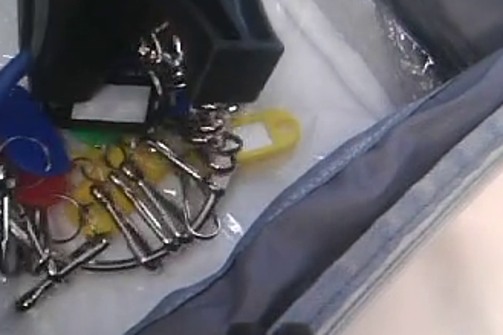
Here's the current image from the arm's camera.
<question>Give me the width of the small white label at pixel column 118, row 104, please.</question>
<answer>Approximately 1.4 centimetres.</answer>
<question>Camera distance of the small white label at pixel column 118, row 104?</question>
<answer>Maybe 26.8 centimetres.</answer>
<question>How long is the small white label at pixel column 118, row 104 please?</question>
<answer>Somewhere around 2.2 centimetres.</answer>
